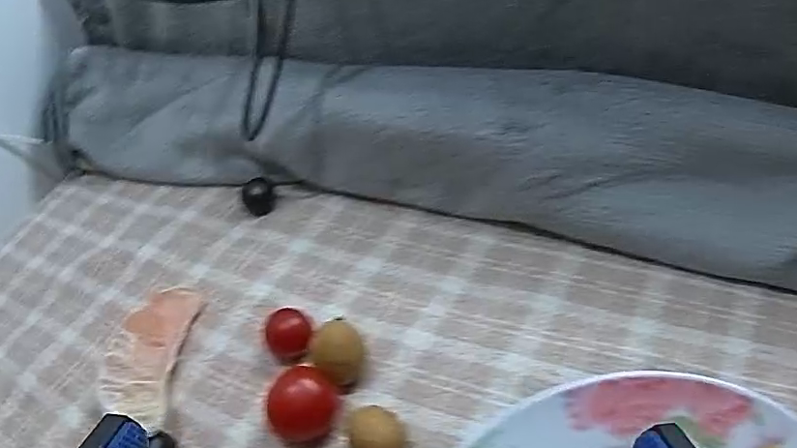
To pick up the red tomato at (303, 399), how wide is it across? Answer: ~3.2 centimeters
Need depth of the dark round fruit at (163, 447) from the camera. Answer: ~24.5 centimeters
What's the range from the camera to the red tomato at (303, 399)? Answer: ~24.0 centimeters
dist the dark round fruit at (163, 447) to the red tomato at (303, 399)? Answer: ~7.1 centimeters
